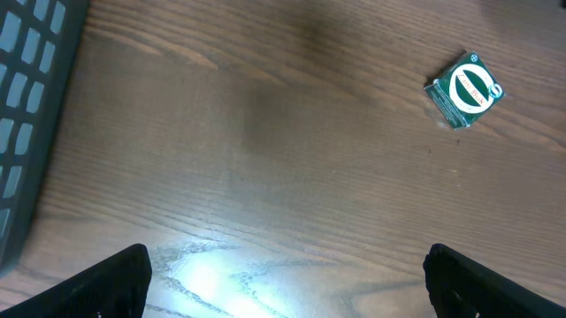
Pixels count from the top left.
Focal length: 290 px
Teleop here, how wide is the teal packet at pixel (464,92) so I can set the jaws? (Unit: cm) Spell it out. Seven centimetres.
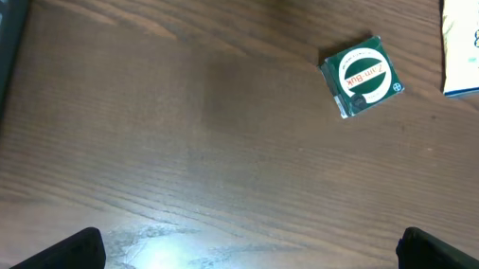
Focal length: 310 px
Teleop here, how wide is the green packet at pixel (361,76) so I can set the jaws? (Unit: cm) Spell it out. Seven centimetres.
